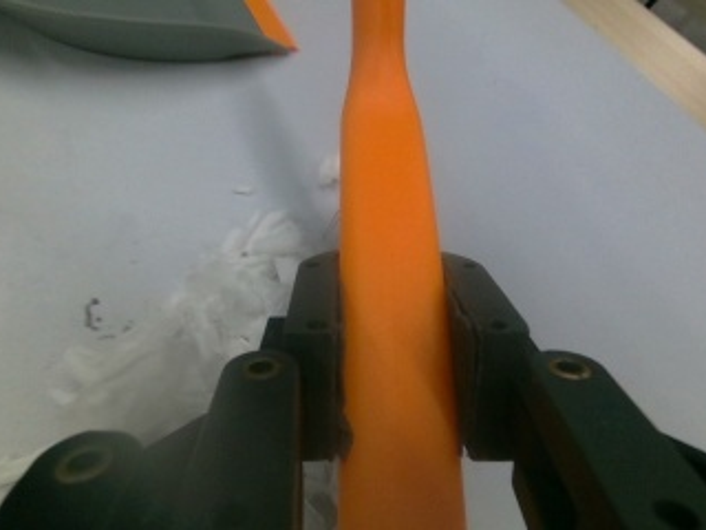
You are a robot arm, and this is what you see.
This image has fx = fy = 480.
(1) What's the camera depth reading for the spot at (413, 65)? No need to be exact.
Solution: 0.26 metres
(2) Depth-wise, which is further back, the spot at (47, 168) or the orange handle located at (387, 221)?
Solution: the spot at (47, 168)
(3) What distance is the spot at (301, 142) from the camera at? No need to be exact.
Solution: 0.22 metres
(4) The spot at (111, 281) or the spot at (440, 29), which one's closer?
Solution: the spot at (111, 281)
(5) Depth of the spot at (14, 279) from the viewer? No need to be exact.
Solution: 0.16 metres
(6) How far off is the orange handle located at (387, 221) from the spot at (47, 168)? No need to be exact.
Solution: 0.17 metres
(7) Where along the depth axis is the spot at (598, 297), counting from the camera? No need to be exact.
Solution: 0.19 metres
